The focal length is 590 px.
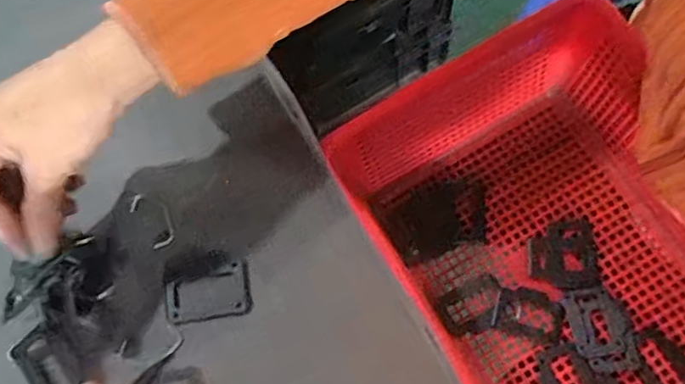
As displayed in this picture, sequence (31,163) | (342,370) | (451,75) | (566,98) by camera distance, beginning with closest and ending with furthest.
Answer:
(31,163)
(342,370)
(451,75)
(566,98)

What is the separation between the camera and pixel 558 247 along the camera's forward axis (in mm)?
481

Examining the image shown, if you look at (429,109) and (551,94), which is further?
(551,94)

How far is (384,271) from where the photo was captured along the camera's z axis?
0.363 metres

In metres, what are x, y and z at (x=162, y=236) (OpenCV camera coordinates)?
(-0.115, 0.028, 0.375)

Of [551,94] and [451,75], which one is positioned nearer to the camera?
[451,75]

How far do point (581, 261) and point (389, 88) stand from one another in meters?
0.532

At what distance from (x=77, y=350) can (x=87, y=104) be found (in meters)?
0.156

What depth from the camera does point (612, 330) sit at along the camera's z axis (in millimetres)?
457

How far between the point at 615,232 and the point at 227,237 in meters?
0.312

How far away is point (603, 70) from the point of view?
1.501 ft

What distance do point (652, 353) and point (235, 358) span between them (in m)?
0.309

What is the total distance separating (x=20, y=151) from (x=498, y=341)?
35.7 centimetres

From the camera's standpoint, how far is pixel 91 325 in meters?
0.357

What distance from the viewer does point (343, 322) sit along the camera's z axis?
1.178 feet

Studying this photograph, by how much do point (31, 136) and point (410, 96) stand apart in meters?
0.251

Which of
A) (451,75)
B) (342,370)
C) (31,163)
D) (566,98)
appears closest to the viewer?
(31,163)

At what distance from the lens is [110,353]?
0.351 metres

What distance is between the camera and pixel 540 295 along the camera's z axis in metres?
0.469

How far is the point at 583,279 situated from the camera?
1.551ft

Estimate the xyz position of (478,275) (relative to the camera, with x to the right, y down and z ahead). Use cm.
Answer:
(10.8, 6.7, 47.9)

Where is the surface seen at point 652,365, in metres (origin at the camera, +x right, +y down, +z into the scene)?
(0.227, 0.128, 0.444)
